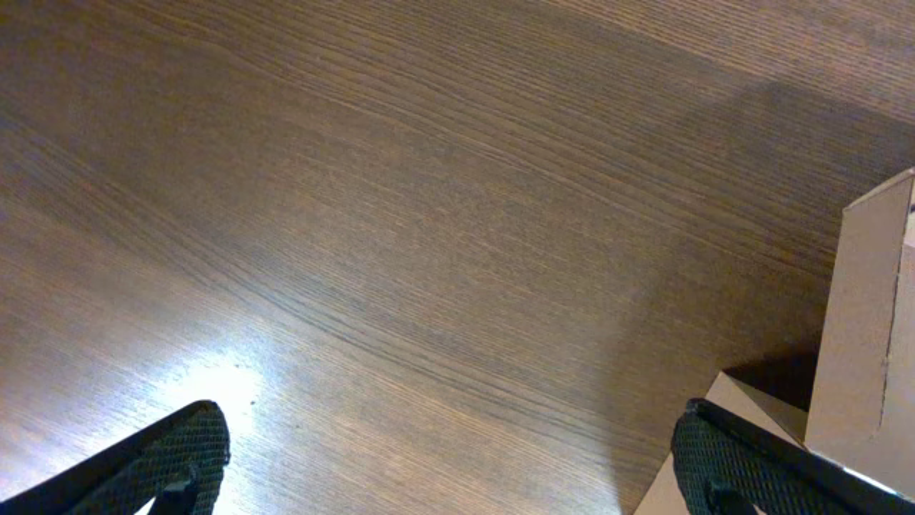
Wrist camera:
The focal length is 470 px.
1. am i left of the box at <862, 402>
yes
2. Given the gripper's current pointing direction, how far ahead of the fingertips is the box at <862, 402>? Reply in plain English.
Along the gripper's pointing direction, the box at <862, 402> lies ahead of the fingertips by 7 centimeters.
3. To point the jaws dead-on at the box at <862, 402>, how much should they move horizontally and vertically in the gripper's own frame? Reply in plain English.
The in-plane displacement from the gripper axis to the box at <862, 402> amounts to 16 centimeters right and 6 centimeters down.
